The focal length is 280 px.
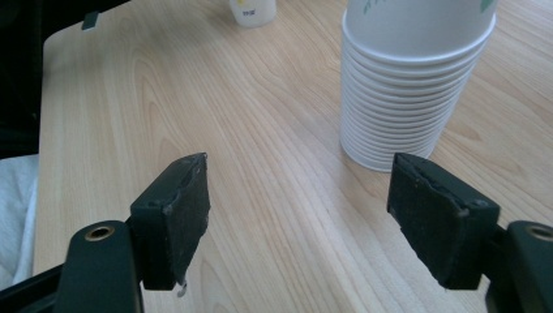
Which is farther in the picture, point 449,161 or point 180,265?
point 449,161

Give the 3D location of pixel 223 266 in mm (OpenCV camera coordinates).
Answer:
(-36, 76, 195)

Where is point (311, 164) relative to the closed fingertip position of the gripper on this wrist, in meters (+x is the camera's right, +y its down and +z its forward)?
(0.019, 0.001, 0.115)

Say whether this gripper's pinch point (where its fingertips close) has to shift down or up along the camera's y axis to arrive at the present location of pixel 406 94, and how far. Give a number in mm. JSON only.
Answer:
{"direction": "up", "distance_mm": 38}

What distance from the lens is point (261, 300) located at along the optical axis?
17.9cm

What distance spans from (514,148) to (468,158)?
0.109 feet

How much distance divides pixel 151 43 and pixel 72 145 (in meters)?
0.163

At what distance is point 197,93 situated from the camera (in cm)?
29.8

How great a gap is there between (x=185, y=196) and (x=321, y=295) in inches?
5.26

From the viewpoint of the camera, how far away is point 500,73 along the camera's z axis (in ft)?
0.801

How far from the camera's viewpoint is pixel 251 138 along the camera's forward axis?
25.2 cm

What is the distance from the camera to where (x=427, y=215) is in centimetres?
7.8

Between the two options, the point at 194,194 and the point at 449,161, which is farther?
the point at 449,161

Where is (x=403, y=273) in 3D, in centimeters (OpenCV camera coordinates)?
(7.9, 7.2, 17.4)

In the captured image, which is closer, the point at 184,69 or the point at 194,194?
the point at 194,194

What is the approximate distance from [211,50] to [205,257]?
0.794ft

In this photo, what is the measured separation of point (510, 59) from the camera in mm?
251

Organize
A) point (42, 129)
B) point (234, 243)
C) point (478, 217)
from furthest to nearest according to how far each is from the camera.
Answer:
point (42, 129)
point (234, 243)
point (478, 217)

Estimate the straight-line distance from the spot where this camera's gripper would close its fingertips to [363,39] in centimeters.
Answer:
7.7

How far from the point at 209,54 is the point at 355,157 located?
21.9cm

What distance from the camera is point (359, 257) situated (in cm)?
18.3

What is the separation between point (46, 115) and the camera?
1.060 ft

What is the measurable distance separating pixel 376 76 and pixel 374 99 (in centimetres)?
1.7

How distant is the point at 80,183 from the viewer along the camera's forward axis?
0.850ft

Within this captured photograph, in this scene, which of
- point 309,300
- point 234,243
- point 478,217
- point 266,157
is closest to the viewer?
point 478,217

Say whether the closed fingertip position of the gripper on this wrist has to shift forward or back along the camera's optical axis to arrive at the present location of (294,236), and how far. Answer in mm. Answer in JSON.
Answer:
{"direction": "forward", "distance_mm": 85}

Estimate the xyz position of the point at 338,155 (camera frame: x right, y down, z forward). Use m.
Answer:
(0.050, 0.000, 0.227)
